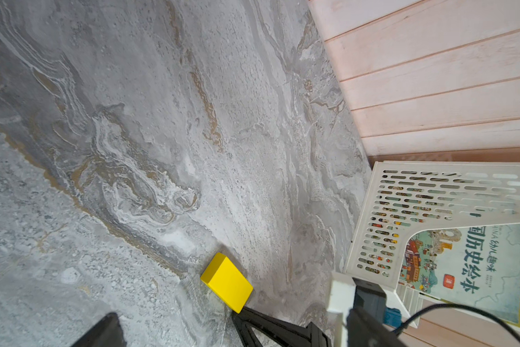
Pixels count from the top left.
Operator check: the yellow block near [223, 278] left or right of TCP?
left
Would moving the gripper 2 in in its pointing direction leave it still before the yellow block near [223, 278]? True or false?
true
